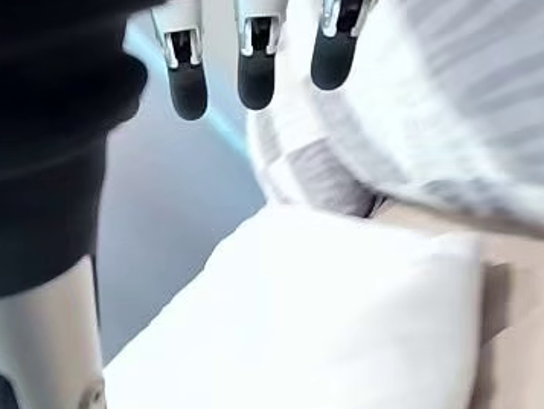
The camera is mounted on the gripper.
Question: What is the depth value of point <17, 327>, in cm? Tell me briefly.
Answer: From the viewpoint of this photo, point <17, 327> is 6.2 cm away.

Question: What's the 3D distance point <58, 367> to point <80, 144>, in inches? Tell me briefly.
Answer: The distance separating point <58, 367> and point <80, 144> is roughly 1.4 in.

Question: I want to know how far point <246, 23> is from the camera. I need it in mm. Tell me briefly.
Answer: The distance from the camera to point <246, 23> is 187 mm.

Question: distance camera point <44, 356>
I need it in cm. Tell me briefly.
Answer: Relative to the camera, point <44, 356> sits at a depth of 6.6 cm.

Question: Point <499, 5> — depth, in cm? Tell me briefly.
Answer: The distance between the lens and point <499, 5> is 26.0 cm.

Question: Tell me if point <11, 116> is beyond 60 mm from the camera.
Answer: no

